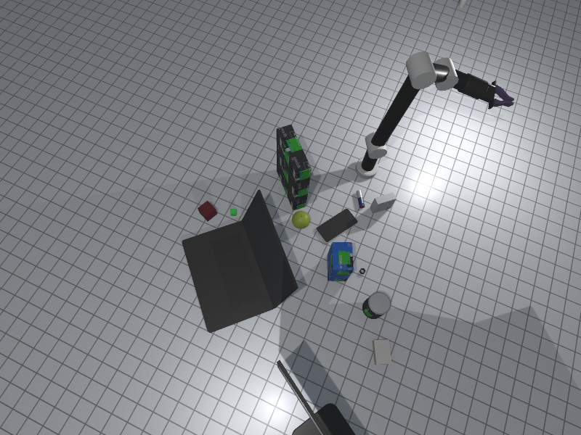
- the box at [383, 202] distance from viewpoint: 1.43 meters
- the block at [381, 352] z distance from camera: 1.28 meters
- distance camera to pixel [378, 313]: 1.25 meters
- lens-to-laptop at [240, 268] distance: 1.39 meters
- pixel [470, 417] to the laptop at [240, 268] straight line: 0.90 meters
- range to pixel [239, 334]: 1.32 meters
- pixel [208, 209] depth from viewpoint: 1.44 meters
- camera-to-pixel [253, 358] distance: 1.29 meters
